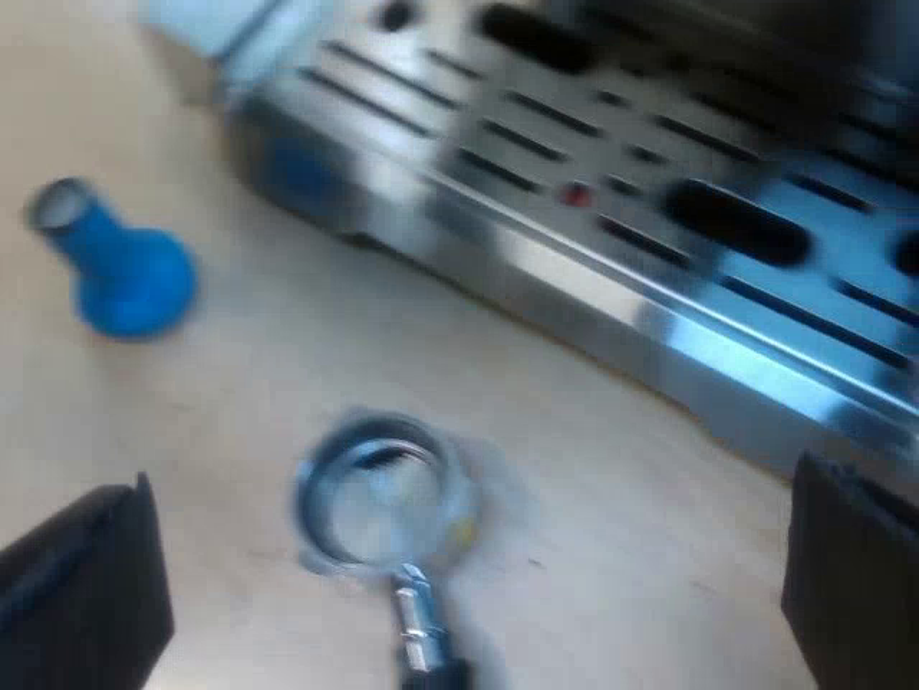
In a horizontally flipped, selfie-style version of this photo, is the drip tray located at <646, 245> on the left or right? left
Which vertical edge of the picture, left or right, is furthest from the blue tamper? right
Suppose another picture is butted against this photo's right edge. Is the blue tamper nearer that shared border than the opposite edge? no
